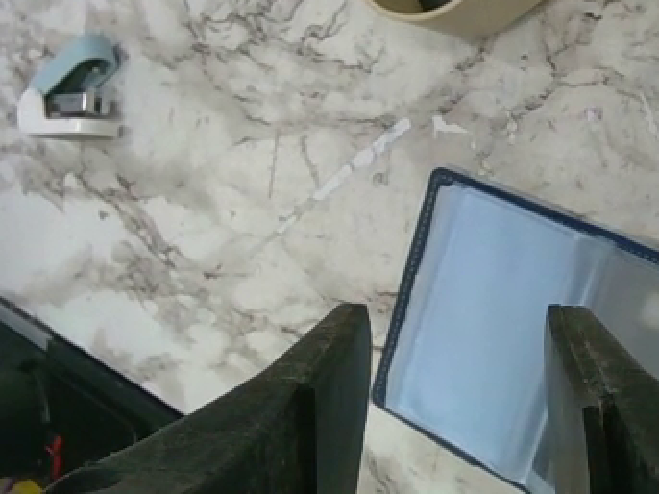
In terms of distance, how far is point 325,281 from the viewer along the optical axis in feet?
1.248

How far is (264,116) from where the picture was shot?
408mm

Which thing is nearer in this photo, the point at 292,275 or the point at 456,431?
the point at 456,431

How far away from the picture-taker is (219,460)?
8.3 cm

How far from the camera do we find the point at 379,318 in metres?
0.359

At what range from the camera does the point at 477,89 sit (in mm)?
322

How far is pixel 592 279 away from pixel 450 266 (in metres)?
0.060

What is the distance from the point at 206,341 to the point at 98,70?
16.6 centimetres

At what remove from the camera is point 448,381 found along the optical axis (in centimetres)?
31.9

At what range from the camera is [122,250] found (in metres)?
0.488

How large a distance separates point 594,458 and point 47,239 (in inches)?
19.41

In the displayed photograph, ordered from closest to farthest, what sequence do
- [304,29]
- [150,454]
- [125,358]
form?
[150,454] < [304,29] < [125,358]

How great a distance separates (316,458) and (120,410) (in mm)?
400

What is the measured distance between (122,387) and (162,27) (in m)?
0.196

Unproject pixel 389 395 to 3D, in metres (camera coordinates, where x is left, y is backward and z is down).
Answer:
(-0.025, -0.341, 0.060)

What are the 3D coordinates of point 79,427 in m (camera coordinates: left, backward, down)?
(0.135, -0.504, 0.100)

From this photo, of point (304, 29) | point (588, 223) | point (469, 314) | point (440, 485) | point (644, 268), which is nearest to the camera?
point (644, 268)

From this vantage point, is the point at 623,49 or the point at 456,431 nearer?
the point at 623,49

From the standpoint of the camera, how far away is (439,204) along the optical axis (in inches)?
12.65

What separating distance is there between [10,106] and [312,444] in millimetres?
519

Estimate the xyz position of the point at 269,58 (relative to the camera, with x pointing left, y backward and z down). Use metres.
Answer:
(0.026, -0.405, -0.089)

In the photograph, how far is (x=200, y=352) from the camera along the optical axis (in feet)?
1.447

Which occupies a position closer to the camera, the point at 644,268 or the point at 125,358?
the point at 644,268
